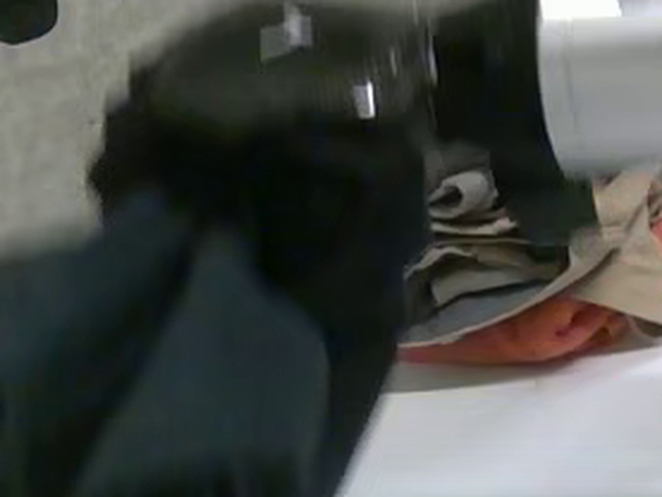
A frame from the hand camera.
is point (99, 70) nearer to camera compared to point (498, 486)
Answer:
no
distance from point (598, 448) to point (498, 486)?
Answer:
approx. 2.3 inches
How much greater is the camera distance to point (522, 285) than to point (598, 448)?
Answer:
approx. 4.2 inches
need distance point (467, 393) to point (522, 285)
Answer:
approx. 3.2 inches
